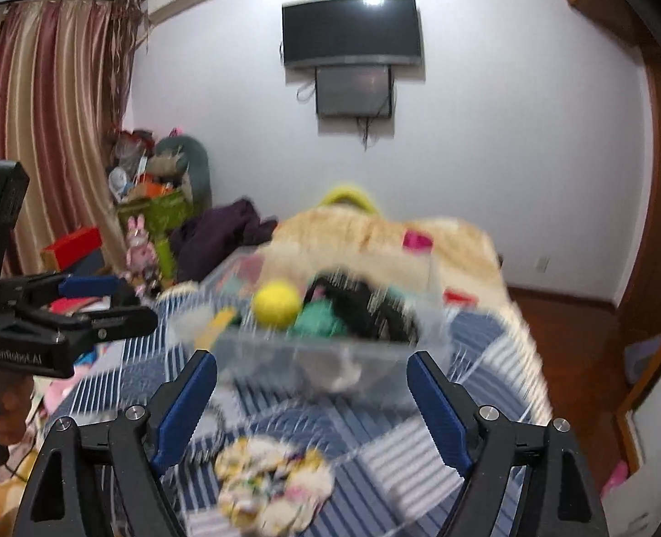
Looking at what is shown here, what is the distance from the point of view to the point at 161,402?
2.65 inches

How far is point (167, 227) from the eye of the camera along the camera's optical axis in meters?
1.423

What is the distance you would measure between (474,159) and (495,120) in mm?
266

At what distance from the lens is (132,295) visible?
672mm

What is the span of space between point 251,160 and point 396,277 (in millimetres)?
1501

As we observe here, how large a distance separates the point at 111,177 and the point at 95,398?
185.7 cm

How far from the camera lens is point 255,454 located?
17.0cm

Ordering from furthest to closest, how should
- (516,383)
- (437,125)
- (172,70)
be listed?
1. (172,70)
2. (437,125)
3. (516,383)

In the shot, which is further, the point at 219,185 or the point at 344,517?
the point at 219,185

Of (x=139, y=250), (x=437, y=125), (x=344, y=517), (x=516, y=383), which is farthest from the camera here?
(x=437, y=125)

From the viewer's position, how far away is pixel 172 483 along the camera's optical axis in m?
0.149

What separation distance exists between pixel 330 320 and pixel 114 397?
0.266m

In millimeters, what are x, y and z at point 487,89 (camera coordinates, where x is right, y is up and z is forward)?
(831, 938, 1075)

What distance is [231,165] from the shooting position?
5.237 ft

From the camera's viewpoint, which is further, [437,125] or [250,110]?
[250,110]

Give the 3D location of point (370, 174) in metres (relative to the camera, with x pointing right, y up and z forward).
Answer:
(0.219, 0.508, 1.454)

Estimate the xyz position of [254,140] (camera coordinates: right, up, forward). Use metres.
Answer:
(-0.436, 0.758, 1.500)

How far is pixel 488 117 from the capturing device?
3.764 ft

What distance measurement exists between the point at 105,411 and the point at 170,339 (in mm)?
136

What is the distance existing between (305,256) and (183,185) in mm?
1545

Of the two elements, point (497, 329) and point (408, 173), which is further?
point (408, 173)

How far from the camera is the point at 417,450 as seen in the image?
17.7 centimetres

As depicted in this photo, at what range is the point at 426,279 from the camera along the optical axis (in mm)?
320
